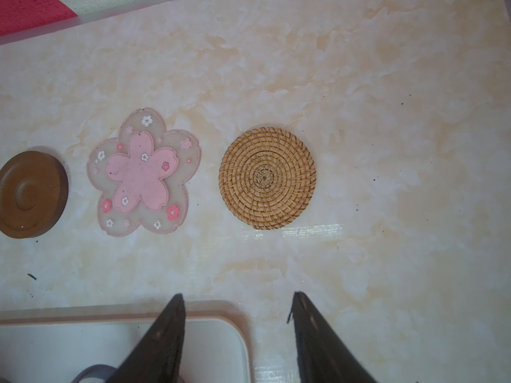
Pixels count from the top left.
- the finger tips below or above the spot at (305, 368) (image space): Above.
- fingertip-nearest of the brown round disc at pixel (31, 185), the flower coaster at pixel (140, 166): The flower coaster.
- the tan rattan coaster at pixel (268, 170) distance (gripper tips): 167 millimeters.
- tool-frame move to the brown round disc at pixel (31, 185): Left: 276 millimeters, down: 40 millimeters and forward: 192 millimeters.
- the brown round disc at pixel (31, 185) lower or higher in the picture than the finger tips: Higher.
